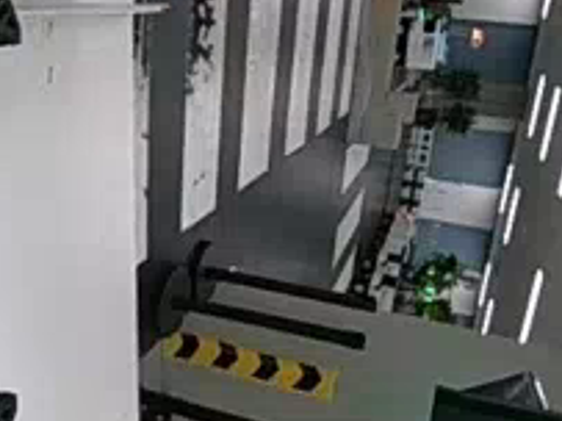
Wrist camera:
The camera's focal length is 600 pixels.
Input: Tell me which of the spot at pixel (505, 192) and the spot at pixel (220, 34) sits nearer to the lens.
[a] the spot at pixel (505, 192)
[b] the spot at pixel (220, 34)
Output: [b] the spot at pixel (220, 34)
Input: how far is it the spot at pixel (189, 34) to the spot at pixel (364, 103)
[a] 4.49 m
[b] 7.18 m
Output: [a] 4.49 m
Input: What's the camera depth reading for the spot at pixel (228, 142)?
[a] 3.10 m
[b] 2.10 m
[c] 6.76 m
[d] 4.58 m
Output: [a] 3.10 m
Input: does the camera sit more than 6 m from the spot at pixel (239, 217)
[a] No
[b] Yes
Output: [a] No
